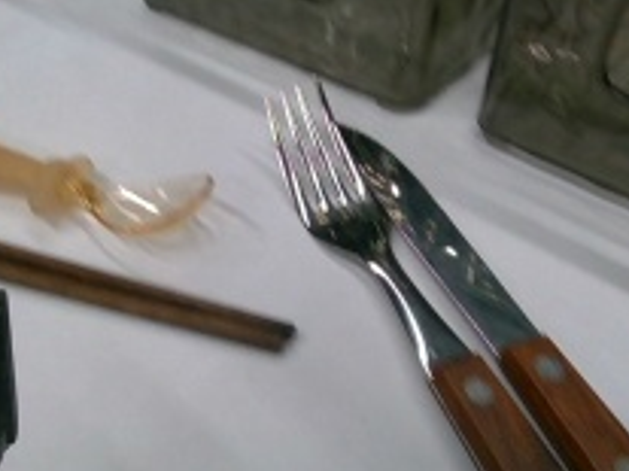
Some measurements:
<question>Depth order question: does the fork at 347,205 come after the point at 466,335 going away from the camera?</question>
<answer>Yep.</answer>
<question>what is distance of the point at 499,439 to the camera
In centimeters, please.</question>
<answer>13.9 centimeters.</answer>
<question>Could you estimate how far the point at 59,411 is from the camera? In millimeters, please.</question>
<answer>153 millimeters.</answer>
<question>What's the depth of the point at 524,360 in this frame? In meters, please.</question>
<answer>0.153 meters.</answer>
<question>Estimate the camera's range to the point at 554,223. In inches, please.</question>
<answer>7.8 inches.</answer>
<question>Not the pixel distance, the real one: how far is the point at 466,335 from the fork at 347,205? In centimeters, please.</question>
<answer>5.4 centimeters.</answer>
